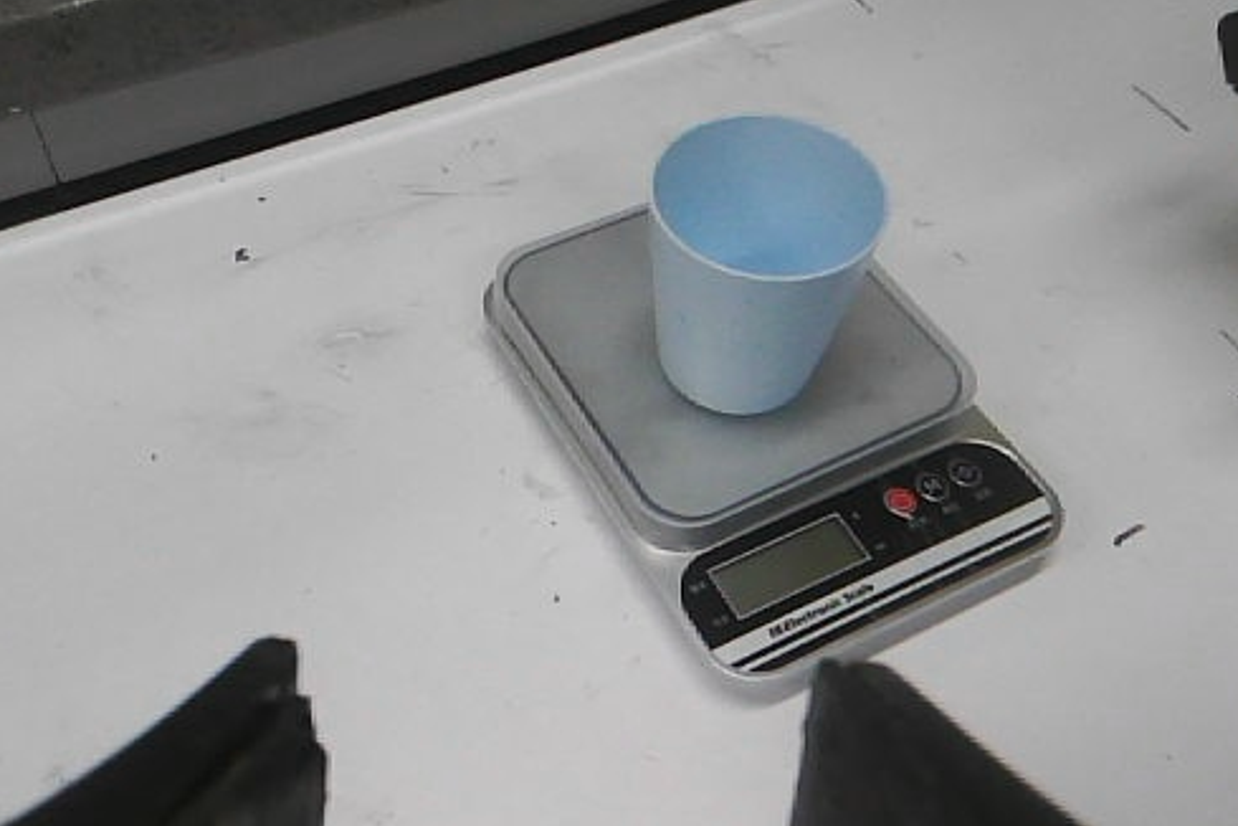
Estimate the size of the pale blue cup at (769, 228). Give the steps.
Actual size ≈ 9.8 cm
Edge pixels: (769, 117), (769, 409)
Apparent size = 409 - 117 = 292 px
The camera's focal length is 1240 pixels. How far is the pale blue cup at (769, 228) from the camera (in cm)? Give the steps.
Distance from the camera = focal length * actual size / apparent size = 1240 * 9.8 / 292 = 41.6 cm
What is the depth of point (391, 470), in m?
0.471
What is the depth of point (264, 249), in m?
0.539
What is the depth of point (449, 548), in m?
0.450
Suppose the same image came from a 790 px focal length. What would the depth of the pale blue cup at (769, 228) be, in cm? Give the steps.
Distance from the camera = focal length * actual size / apparent size = 790 * 9.8 / 292 = 26.5 cm
